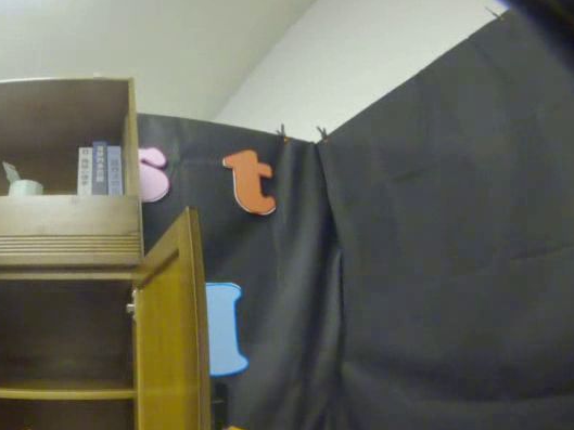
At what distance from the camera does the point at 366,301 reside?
119.9cm

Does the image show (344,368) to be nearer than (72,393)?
No

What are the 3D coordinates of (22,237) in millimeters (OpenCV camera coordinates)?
(-415, 24, 435)

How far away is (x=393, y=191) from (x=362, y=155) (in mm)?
255

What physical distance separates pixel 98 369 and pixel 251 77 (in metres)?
2.57

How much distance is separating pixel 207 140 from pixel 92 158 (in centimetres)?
56.9

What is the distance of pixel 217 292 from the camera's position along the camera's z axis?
1.00 m

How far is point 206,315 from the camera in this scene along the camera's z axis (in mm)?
268

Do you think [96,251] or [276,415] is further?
[276,415]

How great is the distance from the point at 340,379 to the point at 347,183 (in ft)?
2.81

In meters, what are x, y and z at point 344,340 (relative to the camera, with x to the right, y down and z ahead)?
(0.239, 0.488, 1.199)

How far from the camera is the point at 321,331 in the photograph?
1.17m

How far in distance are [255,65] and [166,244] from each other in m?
2.61

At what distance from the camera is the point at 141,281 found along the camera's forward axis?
456 millimetres

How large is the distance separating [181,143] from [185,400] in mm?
1130

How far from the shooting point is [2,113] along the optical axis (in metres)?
0.68

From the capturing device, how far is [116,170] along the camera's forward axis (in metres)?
0.80

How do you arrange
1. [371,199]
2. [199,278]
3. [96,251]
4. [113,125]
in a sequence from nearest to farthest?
[199,278] < [96,251] < [113,125] < [371,199]

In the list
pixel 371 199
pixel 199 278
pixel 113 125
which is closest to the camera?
pixel 199 278

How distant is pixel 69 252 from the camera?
1.537 feet

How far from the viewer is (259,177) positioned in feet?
4.40

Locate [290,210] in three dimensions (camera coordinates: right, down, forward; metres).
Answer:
(0.013, -0.019, 1.348)

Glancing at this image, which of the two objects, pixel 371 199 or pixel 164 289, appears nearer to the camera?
pixel 164 289
